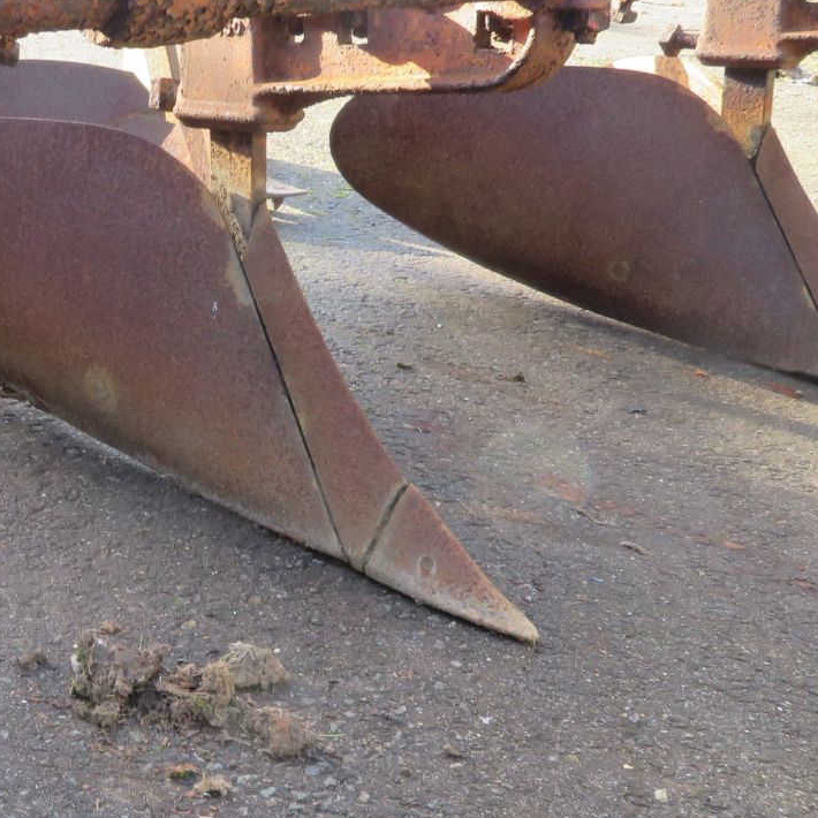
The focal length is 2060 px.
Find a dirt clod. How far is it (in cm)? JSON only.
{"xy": [187, 691], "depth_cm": 101.1}
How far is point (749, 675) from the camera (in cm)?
107.1
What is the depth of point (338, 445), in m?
1.147
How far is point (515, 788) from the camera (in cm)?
97.1
